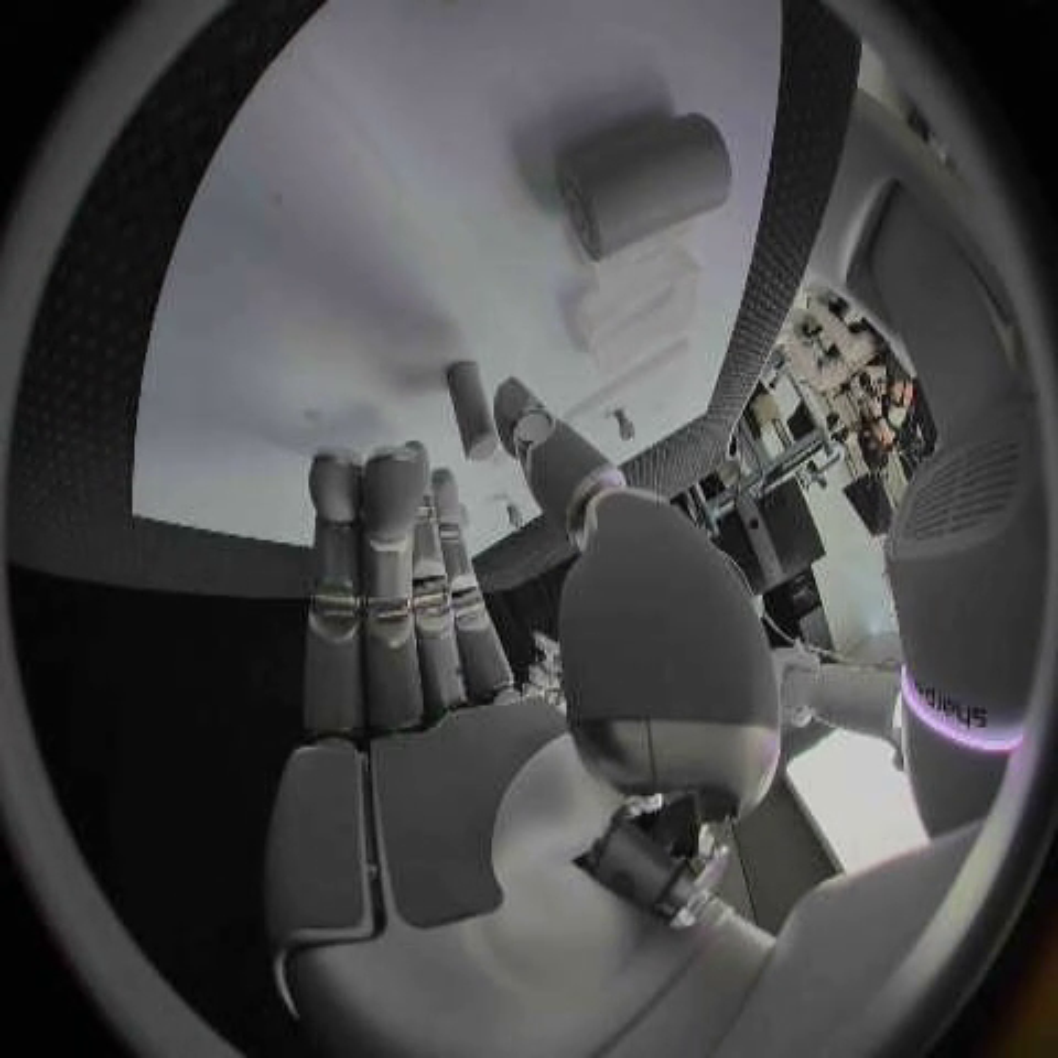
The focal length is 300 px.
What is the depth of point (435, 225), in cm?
8.2
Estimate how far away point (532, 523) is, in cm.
43.1
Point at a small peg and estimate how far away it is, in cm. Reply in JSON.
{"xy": [472, 408], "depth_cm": 12.5}
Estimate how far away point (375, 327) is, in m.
0.10
